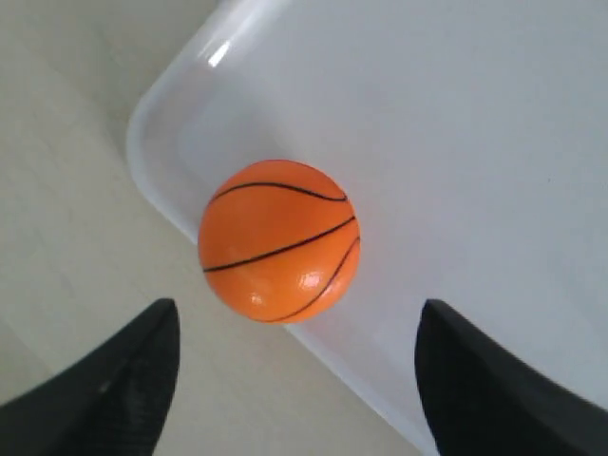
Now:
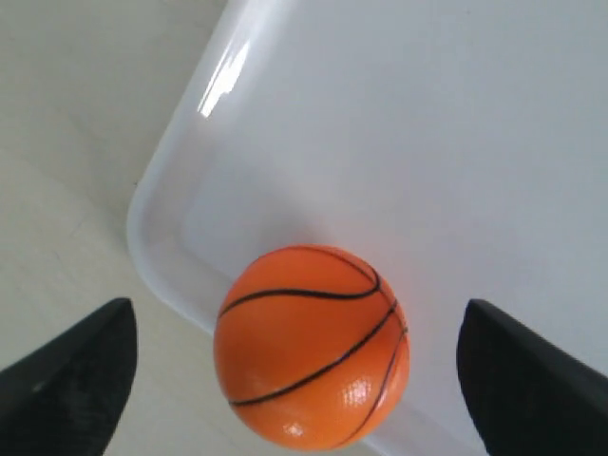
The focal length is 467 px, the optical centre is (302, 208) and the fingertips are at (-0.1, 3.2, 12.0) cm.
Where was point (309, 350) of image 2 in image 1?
[283, 230]
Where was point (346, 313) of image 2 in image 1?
[317, 207]
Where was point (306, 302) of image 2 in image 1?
[288, 194]
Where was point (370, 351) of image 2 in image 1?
[331, 242]
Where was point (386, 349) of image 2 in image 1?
[342, 245]
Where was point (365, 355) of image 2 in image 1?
[326, 244]
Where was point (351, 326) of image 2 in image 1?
[320, 218]
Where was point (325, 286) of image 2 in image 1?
[304, 186]
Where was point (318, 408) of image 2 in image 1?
[278, 279]
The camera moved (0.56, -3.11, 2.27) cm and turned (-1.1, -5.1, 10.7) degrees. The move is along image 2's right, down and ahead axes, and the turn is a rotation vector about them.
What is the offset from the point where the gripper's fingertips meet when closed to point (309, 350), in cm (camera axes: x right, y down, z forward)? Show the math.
Match in image 1: (283, 230)
Lens distortion: small
With the camera's turn undone = (283, 230) rotated by (1.1, 5.1, -10.7) degrees = (328, 220)
Disparity in y = 220 - 350 = -130 px
Pixels from centre = 220 - 208 = 12 px
Depth = (focal length · move down - pixels from centre · move ahead) / disparity = (467 · (-3.11) - 12 · 2.27) / (-130) = (-1452.37 - 27.24) / (-130) = -1479.61 / (-130) = 11.4 cm
Right of the camera = (x - centre x) · depth / focal length = (309 - 302) · 11.4 / 467 = 0.2 cm
Down from the camera = (y - centre y) · depth / focal length = (350 - 208) · 11.4 / 467 = 3.5 cm
Offset = (right, down, depth) - fingertips = (0.2, 3.5, 11.4) - (-0.1, 3.2, 12.0) = (0.3, 0.3, -0.6) cm
Would closing now pinch that exact spot? yes
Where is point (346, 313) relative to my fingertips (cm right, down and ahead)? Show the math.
Match in image 1: (317, 207)
Lens distortion: small
With the camera's turn undone = (317, 207) rotated by (1.1, 5.1, -10.7) degrees = (357, 191)
Disparity in y = 191 - 313 = -122 px
Pixels from centre = 191 - 208 = -17 px
Depth = (focal length · move down - pixels from centre · move ahead) / disparity = (467 · (-3.11) - (-17) · 2.27) / (-122) = (-1452.37 - (-38.59)) / (-122) = -1413.78 / (-122) = 11.6 cm
Right of the camera = (x - centre x) · depth / focal length = (346 - 302) · 11.6 / 467 = 1.1 cm
Down from the camera = (y - centre y) · depth / focal length = (313 - 208) · 11.6 / 467 = 2.6 cm
Offset = (right, down, depth) - fingertips = (1.1, 2.6, 11.6) - (-0.1, 3.2, 12.0) = (1.2, -0.6, -0.4) cm
Would closing now pinch that exact spot? yes
